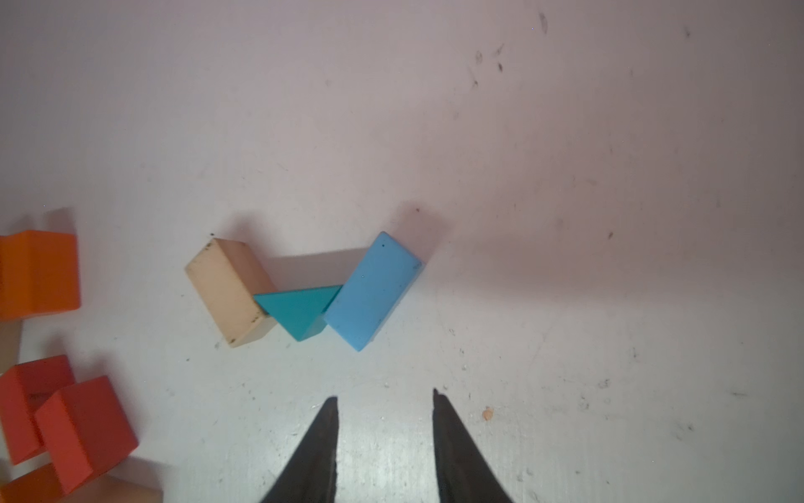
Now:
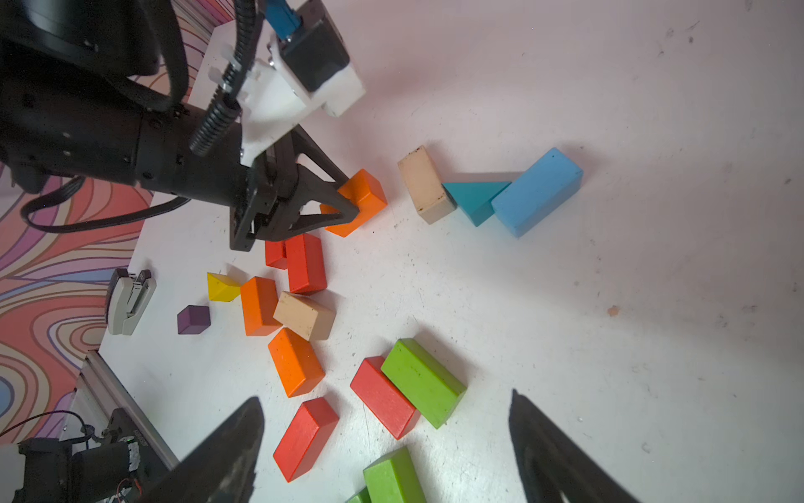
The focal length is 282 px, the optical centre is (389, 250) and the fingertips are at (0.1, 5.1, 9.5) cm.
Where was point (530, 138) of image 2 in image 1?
[359, 200]
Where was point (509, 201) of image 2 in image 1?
[344, 316]
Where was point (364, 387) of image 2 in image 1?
out of view
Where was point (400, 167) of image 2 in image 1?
[190, 275]
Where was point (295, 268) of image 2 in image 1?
[65, 455]
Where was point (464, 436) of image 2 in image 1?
out of view
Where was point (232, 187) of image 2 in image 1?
out of view
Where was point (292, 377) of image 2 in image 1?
out of view
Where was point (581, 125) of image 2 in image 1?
[413, 180]
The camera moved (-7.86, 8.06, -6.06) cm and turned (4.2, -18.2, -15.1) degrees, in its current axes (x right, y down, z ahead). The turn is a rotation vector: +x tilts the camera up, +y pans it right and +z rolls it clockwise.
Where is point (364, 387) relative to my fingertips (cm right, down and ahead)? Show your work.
Same point in image 1: out of view, so can't triangulate
Depth ≈ 24.4 cm
Right of the camera ≈ -2.2 cm
Down from the camera ≈ 11.0 cm
Offset = (right, down, depth) - fingertips = (-2.2, 11.0, 24.4) - (0.1, 5.1, 9.5) = (-2.3, 5.9, 14.9) cm
Between the fingers? no
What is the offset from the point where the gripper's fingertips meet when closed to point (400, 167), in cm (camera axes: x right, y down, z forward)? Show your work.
Same point in image 1: (190, 275)
Lens distortion: small
With the camera's turn undone = (190, 275) rotated by (-4.2, 18.2, 15.1) degrees = (299, 256)
Shift in x = 299 - 400 = -101 px
Pixels from centre = 299 - 389 = -90 px
Depth = (focal length × move right - pixels from centre × move ahead) / shift = (282 × (-7.86) - (-90) × (-6.06)) / (-101) = (-2216.52 - 545.4) / (-101) = -2761.92 / (-101) = 27.3 cm
Right of the camera ≈ 1.0 cm
Down from the camera ≈ -7.6 cm
Offset = (right, down, depth) - fingertips = (1.0, -7.6, 27.3) - (0.1, 5.1, 9.5) = (0.9, -12.7, 17.8) cm
Between the fingers? no
